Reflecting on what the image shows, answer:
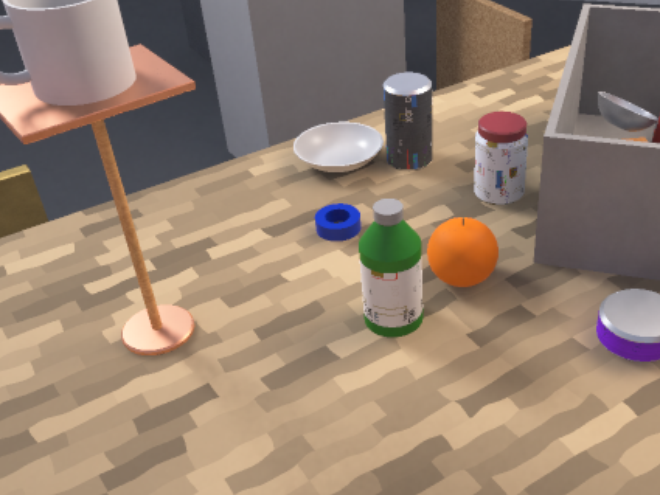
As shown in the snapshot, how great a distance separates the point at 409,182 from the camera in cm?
113.8

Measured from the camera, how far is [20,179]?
235.8 cm

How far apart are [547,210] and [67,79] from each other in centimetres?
51.7

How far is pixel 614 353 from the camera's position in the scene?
2.710 feet

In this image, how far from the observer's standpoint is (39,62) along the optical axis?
0.71 meters

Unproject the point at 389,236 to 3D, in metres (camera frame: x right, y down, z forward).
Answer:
(0.059, -0.011, 0.824)

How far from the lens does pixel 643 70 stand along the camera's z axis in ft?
3.87

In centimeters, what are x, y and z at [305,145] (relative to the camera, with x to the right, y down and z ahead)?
(-3.5, -14.8, 121.0)

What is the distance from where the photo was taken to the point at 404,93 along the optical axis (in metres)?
1.09

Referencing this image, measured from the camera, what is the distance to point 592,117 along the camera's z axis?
1.24 meters

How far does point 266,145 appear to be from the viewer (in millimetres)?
2721

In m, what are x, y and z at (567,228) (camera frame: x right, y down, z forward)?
(0.272, -0.022, 0.925)

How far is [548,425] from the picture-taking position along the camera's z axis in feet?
2.51

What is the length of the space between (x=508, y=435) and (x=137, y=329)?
1.379ft
